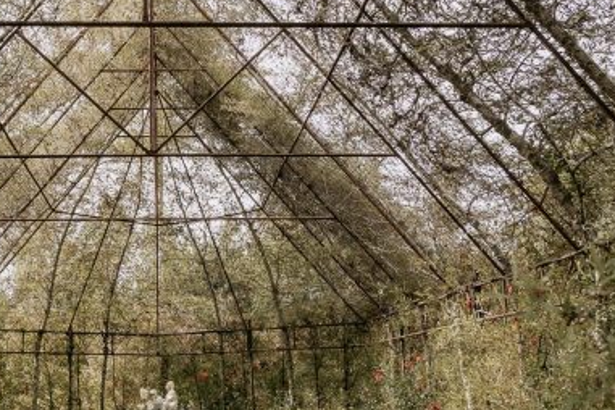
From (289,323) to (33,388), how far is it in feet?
14.7

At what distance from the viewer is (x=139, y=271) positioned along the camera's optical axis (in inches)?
572

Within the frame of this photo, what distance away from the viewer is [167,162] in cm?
1315

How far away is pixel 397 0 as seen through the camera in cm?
650

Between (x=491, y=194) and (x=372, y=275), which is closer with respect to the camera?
(x=491, y=194)

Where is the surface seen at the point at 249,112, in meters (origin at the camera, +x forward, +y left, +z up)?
(10.24, 0.72, 1.11)

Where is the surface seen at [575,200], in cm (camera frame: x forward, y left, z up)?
(675, -194, 2)

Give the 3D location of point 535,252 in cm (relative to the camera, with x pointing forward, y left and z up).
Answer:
(781, -193, -42)

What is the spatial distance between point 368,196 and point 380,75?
2499 millimetres

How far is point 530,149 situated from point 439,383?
471 centimetres

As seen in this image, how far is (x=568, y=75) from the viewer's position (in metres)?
6.09

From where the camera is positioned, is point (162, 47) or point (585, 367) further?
point (162, 47)

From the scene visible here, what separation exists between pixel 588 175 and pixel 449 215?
7.28ft

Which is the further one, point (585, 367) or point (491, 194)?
point (491, 194)

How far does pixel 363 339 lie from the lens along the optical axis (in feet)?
47.0

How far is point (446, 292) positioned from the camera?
10268 millimetres

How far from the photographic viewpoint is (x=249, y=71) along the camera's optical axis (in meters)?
9.27

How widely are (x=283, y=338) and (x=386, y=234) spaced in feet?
14.5

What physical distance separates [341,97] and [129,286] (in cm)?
723

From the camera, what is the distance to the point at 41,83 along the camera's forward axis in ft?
30.2

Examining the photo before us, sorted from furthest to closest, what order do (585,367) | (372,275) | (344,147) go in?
(372,275) → (344,147) → (585,367)

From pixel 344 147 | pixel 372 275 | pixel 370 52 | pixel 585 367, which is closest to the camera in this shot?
pixel 585 367

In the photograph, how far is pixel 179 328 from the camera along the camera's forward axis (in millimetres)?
14613
